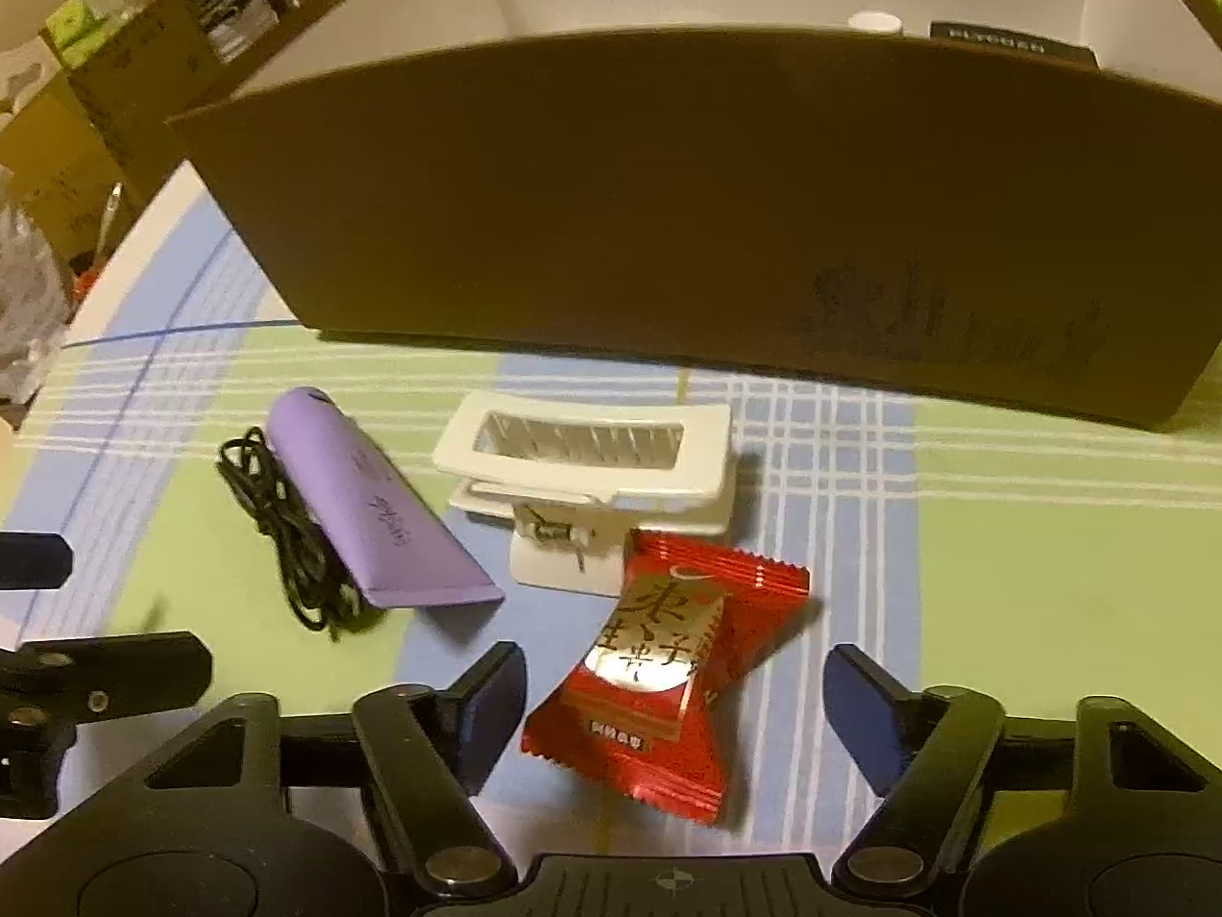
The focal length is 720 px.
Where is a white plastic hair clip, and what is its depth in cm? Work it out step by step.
Location: (576, 473)
Opposite edges: (577, 591), (587, 404)
Apparent size = √((587 - 577)² + (591 - 404)²) = 187 px
Physical size ≈ 5.3 cm
Depth = focal length · physical size / apparent size = 720 · 5.3 / 187 = 20.4 cm
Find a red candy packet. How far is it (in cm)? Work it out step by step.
Location: (699, 607)
Opposite edges: (613, 787), (713, 545)
Apparent size = √((713 - 613)² + (787 - 545)²) = 262 px
Physical size ≈ 6.5 cm
Depth = focal length · physical size / apparent size = 720 · 6.5 / 262 = 17.9 cm
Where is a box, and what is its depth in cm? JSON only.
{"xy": [518, 135], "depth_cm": 16.7}
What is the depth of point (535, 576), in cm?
20.4
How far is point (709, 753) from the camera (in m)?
0.151
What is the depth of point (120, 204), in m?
0.787
